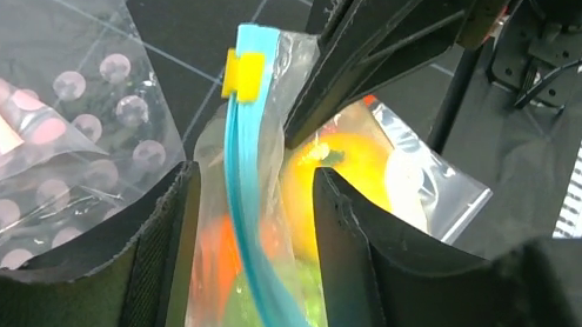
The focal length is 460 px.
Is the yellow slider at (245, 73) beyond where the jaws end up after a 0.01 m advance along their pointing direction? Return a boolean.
true
